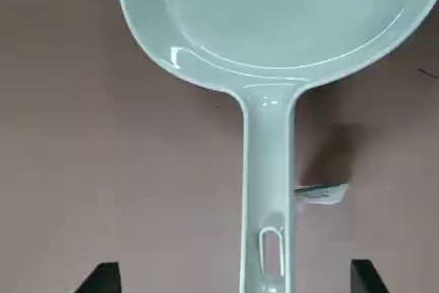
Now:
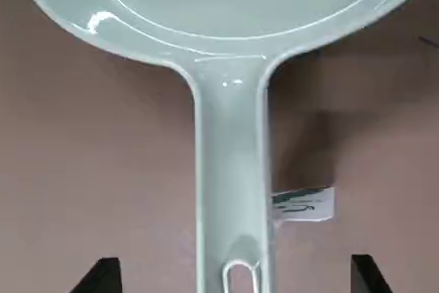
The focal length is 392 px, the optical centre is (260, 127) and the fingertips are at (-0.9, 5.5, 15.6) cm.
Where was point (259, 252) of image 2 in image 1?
[284, 223]
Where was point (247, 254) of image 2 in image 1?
[276, 223]
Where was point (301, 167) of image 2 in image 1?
[324, 166]
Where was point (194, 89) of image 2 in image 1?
[243, 108]
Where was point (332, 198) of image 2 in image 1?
[344, 189]
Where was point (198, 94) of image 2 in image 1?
[246, 111]
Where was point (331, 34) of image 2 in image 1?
[343, 70]
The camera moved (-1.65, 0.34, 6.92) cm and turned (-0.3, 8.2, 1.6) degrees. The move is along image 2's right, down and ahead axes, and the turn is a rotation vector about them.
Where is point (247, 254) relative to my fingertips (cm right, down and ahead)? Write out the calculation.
In image 1: (276, 223)
Lens distortion: small
With the camera's turn undone = (276, 223) rotated by (0.3, -8.2, -1.6) degrees = (222, 221)
Parallax in y = 221 − 254 = -33 px
Pixels from centre = 221 − 127 = 94 px
Depth = (focal length × move down − pixels from centre × move ahead) / parallax = (392 × 0.34 − 94 × 6.92) / (-33) = (133.28 − 650.48) / (-33) = -517.2 / (-33) = 15.7 cm
Right of the camera = (x − centre x) × depth / focal length = (247 − 260) × 15.7 / 392 = -0.5 cm
Down from the camera = (y − centre y) × depth / focal length = (254 − 127) × 15.7 / 392 = 5.1 cm
Offset = (right, down, depth) − fingertips = (-0.5, 5.1, 15.7) − (-0.9, 5.5, 15.6) = (0.4, -0.4, 0.1) cm
Between the fingers? yes
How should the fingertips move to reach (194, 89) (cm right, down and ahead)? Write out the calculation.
In image 1: (243, 108)
Lens distortion: small
With the camera's turn undone = (243, 108) rotated by (0.3, -8.2, -1.6) degrees = (185, 107)
Parallax in y = 107 − 89 = 18 px
Pixels from centre = 107 − 127 = -20 px
Depth = (focal length × move down − pixels from centre × move ahead) / parallax = (392 × 0.34 − (-20) × 6.92) / 18 = (133.28 − (-138.4)) / 18 = 271.68 / 18 = 15.1 cm
Right of the camera = (x − centre x) × depth / focal length = (194 − 260) × 15.1 / 392 = -2.5 cm
Down from the camera = (y − centre y) × depth / focal length = (89 − 127) × 15.1 / 392 = -1.5 cm
Offset = (right, down, depth) − fingertips = (-2.5, -1.5, 15.1) − (-0.9, 5.5, 15.6) = (-1.6, -7.0, -0.5) cm
Between the fingers? no
